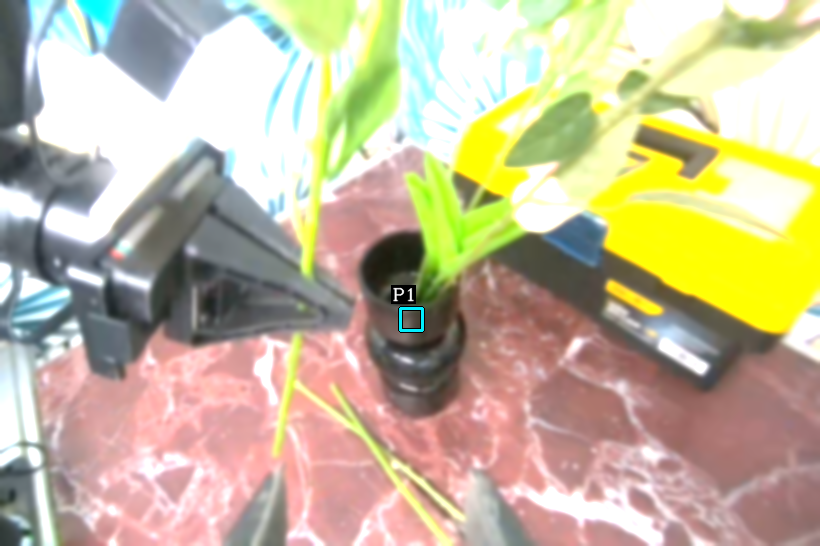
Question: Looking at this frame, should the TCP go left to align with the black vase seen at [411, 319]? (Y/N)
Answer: N.

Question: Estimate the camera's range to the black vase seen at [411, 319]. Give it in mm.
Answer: About 352mm.

